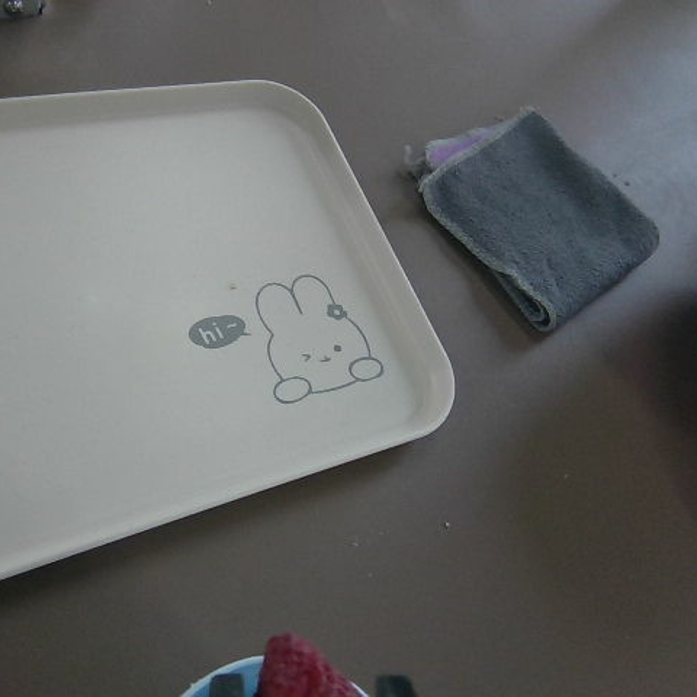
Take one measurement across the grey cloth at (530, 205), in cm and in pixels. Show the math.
Physical size ≈ 12.6 cm
Edges: (465, 134), (607, 289)
Apparent size = √((607 − 465)² + (289 − 134)²) = 210 px
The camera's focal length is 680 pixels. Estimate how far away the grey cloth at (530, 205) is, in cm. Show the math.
Distance = focal length × physical size / apparent size = 680 × 12.6 / 210 = 40.8 cm
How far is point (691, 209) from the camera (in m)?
0.46
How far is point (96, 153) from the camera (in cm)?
34.6
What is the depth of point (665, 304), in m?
0.41
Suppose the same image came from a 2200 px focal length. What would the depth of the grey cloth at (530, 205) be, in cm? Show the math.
Distance = focal length × physical size / apparent size = 2200 × 12.6 / 210 = 132.0 cm
